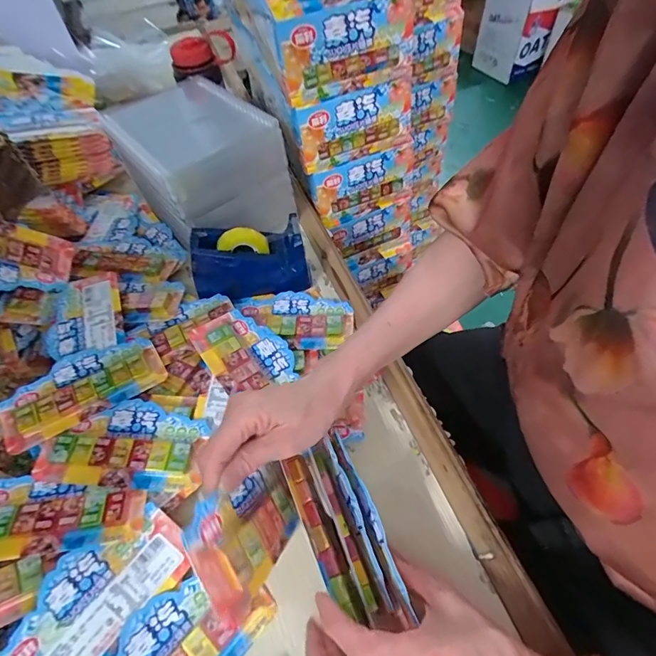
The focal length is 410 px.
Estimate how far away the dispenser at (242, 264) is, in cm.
48.2
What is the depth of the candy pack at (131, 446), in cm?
37.9
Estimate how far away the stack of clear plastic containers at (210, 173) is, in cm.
53.0
